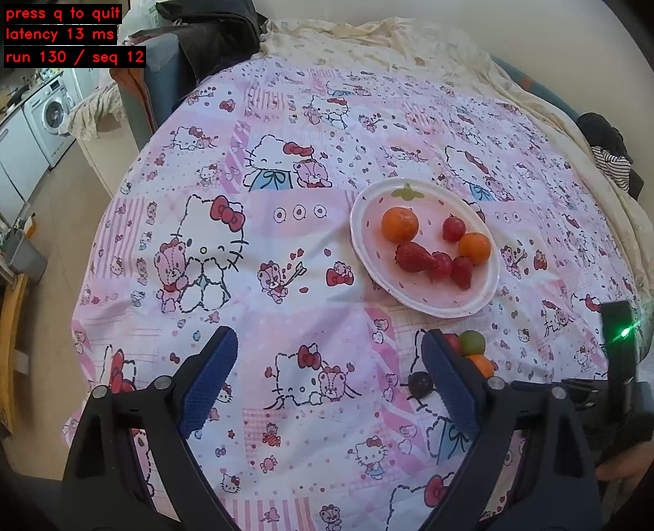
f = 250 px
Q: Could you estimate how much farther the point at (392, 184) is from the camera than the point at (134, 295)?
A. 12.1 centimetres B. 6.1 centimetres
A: A.
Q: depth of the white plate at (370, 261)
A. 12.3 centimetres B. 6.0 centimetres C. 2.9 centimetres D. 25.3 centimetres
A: D.
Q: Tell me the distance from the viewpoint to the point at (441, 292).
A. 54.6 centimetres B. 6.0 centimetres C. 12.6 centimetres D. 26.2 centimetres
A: D.
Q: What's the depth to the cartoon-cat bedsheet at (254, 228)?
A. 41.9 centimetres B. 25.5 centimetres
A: B.
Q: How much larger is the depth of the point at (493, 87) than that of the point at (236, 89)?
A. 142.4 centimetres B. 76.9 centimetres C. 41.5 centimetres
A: C.
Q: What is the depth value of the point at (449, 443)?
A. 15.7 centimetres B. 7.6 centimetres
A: A.
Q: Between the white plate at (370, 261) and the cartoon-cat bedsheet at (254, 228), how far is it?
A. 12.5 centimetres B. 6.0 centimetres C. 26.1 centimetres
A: A.
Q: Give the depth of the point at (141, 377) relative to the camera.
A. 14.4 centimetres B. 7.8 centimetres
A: A.
